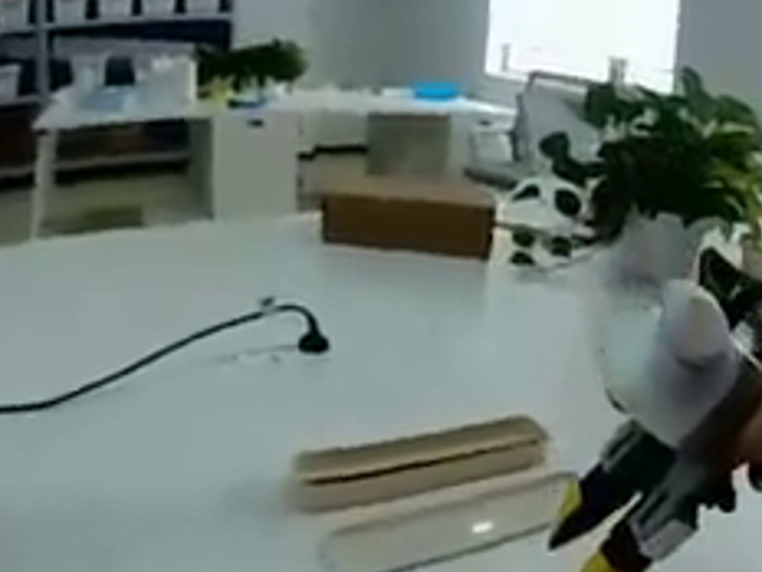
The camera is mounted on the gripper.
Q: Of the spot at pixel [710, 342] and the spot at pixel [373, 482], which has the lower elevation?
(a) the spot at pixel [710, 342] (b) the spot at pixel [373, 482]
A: b
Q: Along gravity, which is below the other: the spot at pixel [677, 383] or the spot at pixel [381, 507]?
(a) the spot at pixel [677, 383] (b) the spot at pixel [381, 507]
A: b
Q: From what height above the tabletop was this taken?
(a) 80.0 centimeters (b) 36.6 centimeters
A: b
